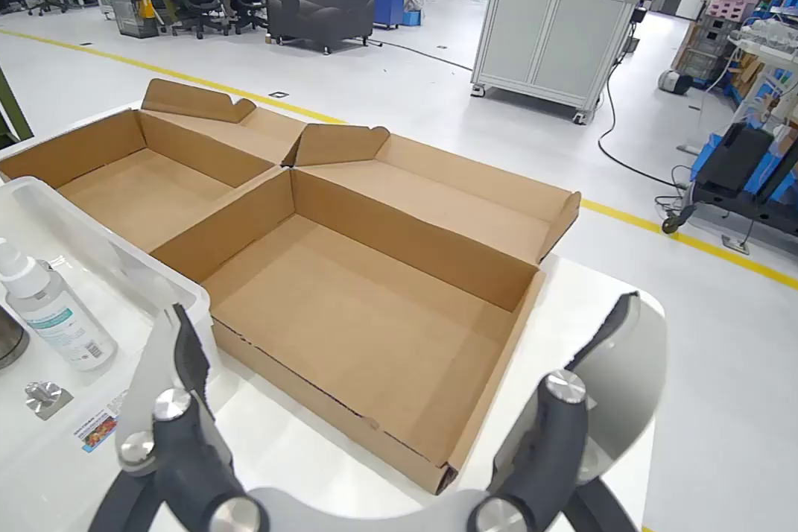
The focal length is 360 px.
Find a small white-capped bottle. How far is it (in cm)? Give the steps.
Position in the image: (43, 299)
Endpoints: (25, 321), (65, 282)
Apparent span = √((65 − 25)² + (321 − 282)²) = 56 px
True span ≈ 4.0 cm
Distance from the camera = focal length × true span / apparent span = 360 × 4.0 / 56 = 25.7 cm
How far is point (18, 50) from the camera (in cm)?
295.4
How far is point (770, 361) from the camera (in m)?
1.067
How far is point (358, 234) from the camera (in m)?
0.447
